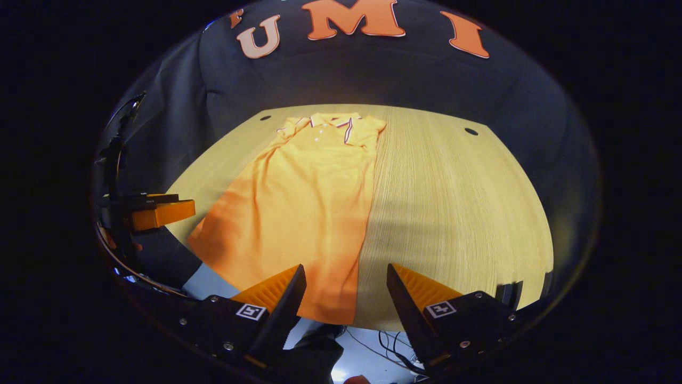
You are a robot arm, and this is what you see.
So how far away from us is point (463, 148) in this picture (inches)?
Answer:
14.0 in
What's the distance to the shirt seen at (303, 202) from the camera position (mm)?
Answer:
258 mm
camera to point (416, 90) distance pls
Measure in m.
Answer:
0.484 m
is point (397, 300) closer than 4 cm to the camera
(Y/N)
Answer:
N
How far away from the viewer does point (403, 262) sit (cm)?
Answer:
18.5 cm
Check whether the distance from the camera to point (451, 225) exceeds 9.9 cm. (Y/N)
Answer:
Y
